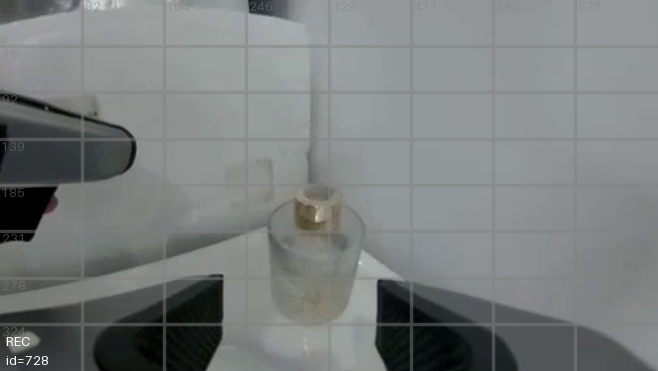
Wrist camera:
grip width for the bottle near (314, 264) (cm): 5.8
